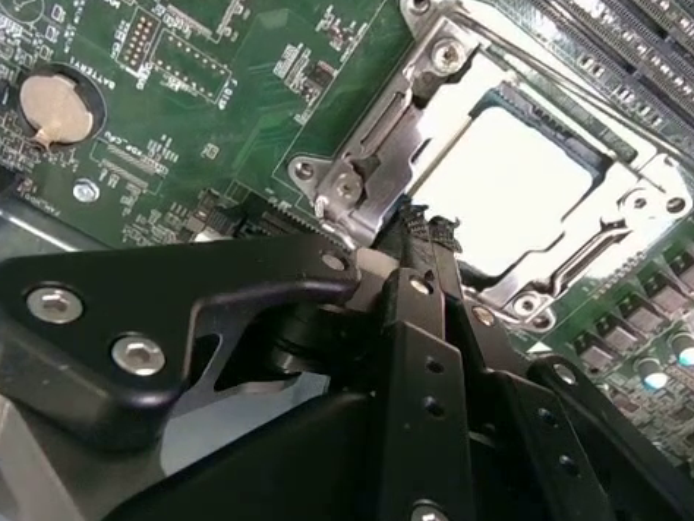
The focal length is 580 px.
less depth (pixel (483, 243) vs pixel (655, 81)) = pixel (655, 81)
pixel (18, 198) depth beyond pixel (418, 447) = 5 inches
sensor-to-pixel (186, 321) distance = 3 inches
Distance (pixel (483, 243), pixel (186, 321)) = 4 inches
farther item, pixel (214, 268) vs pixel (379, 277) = pixel (379, 277)
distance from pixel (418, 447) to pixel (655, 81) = 5 inches
